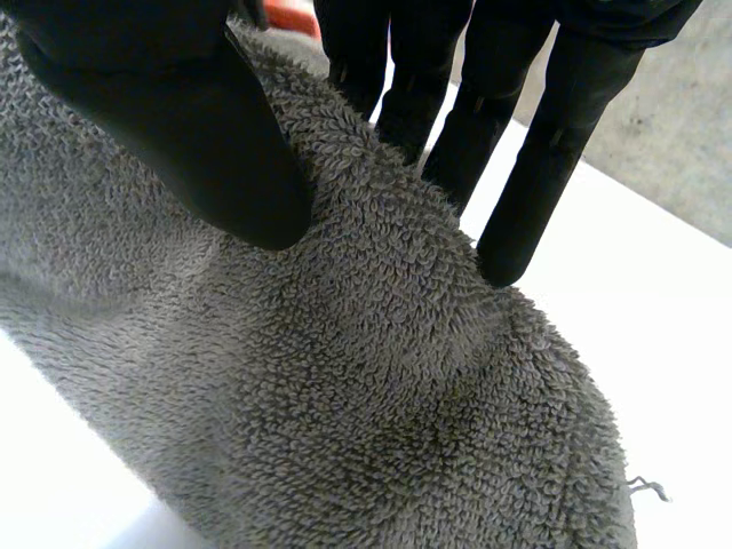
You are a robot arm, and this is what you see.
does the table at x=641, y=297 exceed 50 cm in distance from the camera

No

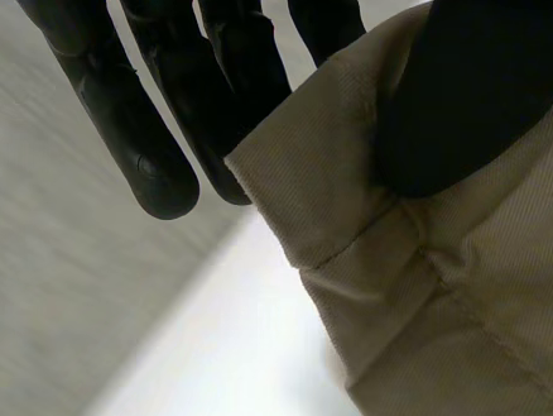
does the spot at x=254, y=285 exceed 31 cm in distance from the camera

Yes

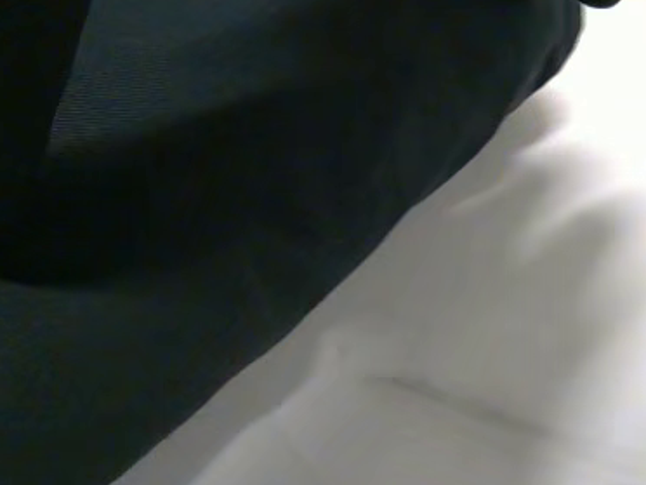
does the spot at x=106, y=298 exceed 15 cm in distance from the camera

No

